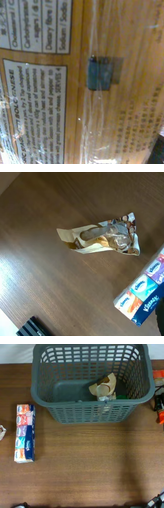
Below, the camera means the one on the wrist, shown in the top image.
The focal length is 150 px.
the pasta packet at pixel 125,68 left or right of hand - right
